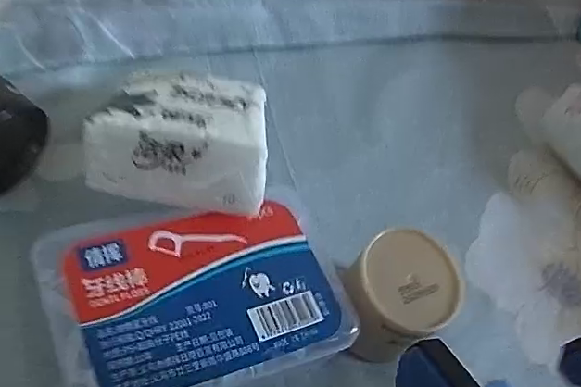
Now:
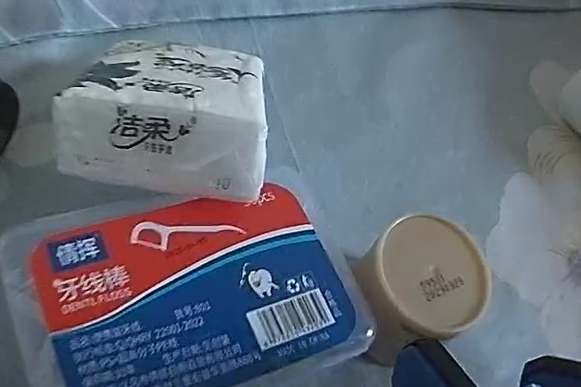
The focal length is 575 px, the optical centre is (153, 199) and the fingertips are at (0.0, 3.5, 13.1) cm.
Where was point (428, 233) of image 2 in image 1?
[408, 245]
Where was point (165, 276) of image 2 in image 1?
[178, 278]
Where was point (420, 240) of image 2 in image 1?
[400, 251]
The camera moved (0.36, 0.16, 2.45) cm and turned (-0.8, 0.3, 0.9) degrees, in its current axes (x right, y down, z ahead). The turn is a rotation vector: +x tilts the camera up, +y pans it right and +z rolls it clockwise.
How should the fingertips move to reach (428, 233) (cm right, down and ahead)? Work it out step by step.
In image 1: (408, 245)
Lens distortion: too large to triangulate
Estimated depth ≈ 15.8 cm
Right of the camera ≈ 8.3 cm
Down from the camera ≈ 1.0 cm
Offset = (right, down, depth) - fingertips = (8.3, 1.0, 15.8) - (0.0, 3.5, 13.1) = (8.3, -2.5, 2.7) cm
If I closed now, would that point be between the fingertips? no
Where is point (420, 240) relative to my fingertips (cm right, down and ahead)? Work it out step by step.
In image 1: (400, 251)
Lens distortion: too large to triangulate
Estimated depth ≈ 15.7 cm
Right of the camera ≈ 7.9 cm
Down from the camera ≈ 1.2 cm
Offset = (right, down, depth) - fingertips = (7.9, 1.2, 15.7) - (0.0, 3.5, 13.1) = (7.9, -2.3, 2.6) cm
If I closed now, would that point be between the fingertips? no
